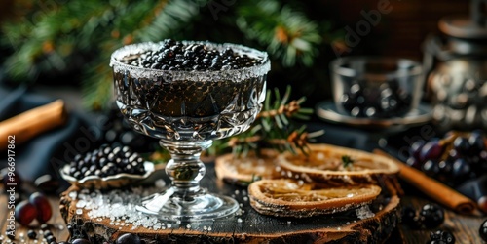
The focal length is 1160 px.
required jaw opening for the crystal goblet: 0.10 metres.
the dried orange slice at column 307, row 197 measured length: 0.08 metres.
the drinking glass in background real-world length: 0.07 metres.
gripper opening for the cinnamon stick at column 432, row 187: 0.01 metres.
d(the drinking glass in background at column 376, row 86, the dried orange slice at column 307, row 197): 0.25 metres.
